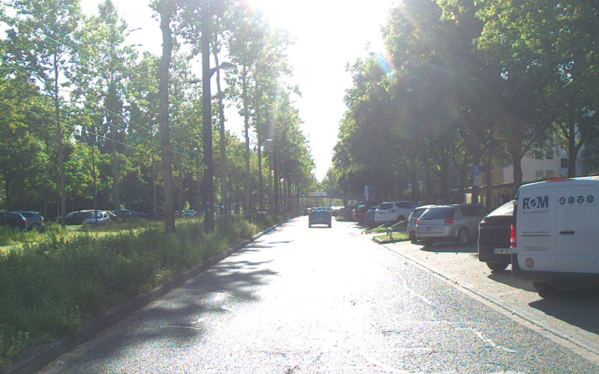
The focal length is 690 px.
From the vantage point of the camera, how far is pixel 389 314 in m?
9.98

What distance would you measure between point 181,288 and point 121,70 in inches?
1675

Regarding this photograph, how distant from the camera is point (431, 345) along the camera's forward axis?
7.53 meters

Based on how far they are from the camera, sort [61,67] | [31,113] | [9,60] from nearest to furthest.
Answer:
1. [9,60]
2. [61,67]
3. [31,113]

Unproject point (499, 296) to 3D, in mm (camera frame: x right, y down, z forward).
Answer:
(3397, 1764, 11615)

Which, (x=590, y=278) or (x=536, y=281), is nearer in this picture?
(x=590, y=278)

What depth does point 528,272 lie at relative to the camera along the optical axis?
1106cm

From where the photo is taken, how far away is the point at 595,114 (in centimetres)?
3081

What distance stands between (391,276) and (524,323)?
6.33 m

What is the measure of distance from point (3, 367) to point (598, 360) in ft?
18.2

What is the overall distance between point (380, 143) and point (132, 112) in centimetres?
2442

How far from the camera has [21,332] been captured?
23.7ft

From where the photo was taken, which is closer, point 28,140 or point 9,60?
point 9,60

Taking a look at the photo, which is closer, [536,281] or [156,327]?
[156,327]

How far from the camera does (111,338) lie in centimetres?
821

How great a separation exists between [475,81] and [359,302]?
102 ft

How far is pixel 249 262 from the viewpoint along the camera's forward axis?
19112 mm

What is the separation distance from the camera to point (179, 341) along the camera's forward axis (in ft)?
26.6

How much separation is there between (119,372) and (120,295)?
160 inches

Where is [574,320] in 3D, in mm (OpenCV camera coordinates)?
(3614, 1674, 8965)

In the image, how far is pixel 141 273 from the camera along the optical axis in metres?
12.0

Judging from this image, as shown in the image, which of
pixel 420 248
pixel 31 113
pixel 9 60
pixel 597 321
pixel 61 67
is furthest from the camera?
pixel 31 113

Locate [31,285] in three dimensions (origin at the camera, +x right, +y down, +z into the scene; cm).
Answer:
(-349, 123, 914)
